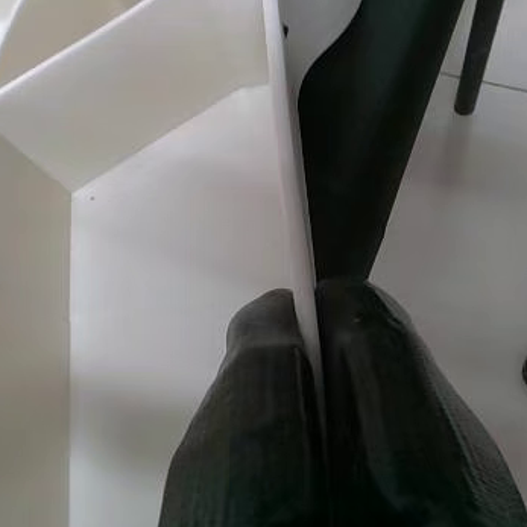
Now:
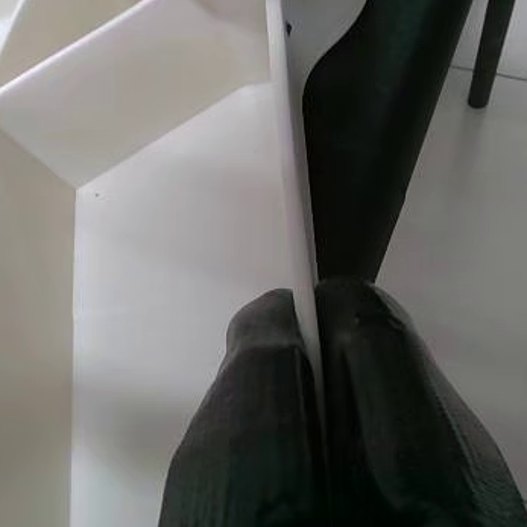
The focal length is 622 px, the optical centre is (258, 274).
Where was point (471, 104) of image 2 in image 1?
[458, 111]
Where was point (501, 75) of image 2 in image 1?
[488, 83]
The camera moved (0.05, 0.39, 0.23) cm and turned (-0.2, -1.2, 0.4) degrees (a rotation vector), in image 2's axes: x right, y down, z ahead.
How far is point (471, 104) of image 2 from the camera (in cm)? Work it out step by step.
Same point in image 1: (458, 111)
Lens distortion: small
With the camera's turn undone = (458, 111) rotated by (0.2, 1.2, -0.4) degrees = (472, 106)
Disparity in y = 106 − 104 = 2 px, too small to triangulate
Depth by eye ≈ 88.2 cm
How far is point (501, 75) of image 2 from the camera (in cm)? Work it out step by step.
Same point in image 1: (488, 83)
Lens distortion: small
With the camera's turn undone = (488, 83) rotated by (0.2, 1.2, -0.4) degrees = (502, 77)
Disparity in y = 77 − 75 = 2 px, too small to triangulate
Depth by eye ≈ 87.9 cm
